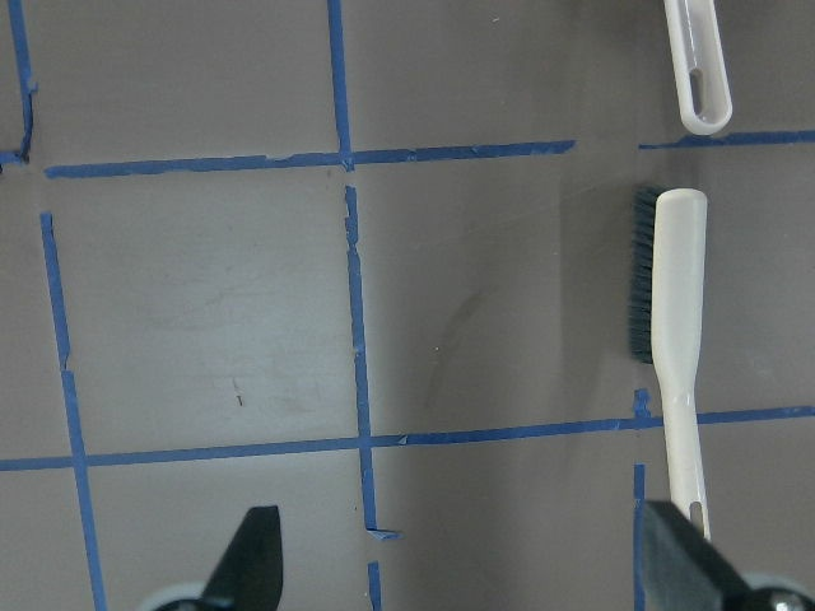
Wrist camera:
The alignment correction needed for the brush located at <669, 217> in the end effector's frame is 17.7 centimetres right and 9.3 centimetres up.
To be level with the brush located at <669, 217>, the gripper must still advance 29.3 centimetres.
